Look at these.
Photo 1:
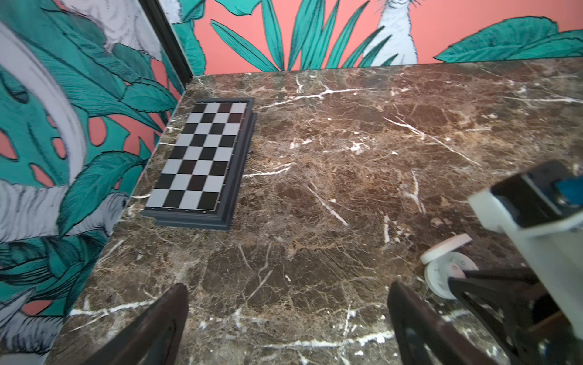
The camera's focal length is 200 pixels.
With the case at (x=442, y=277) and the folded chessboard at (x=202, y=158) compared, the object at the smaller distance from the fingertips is the case.
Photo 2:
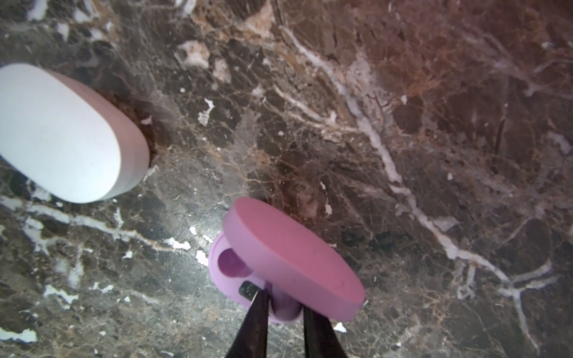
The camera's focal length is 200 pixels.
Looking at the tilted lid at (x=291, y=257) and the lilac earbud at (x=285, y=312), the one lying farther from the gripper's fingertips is the tilted lid.
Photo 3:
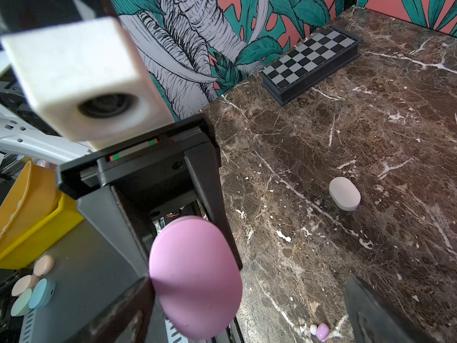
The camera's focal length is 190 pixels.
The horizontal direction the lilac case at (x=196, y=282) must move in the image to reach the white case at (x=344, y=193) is right.
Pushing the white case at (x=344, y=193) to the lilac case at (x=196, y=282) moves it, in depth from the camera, closer
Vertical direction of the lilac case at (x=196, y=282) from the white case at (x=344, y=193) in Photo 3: down
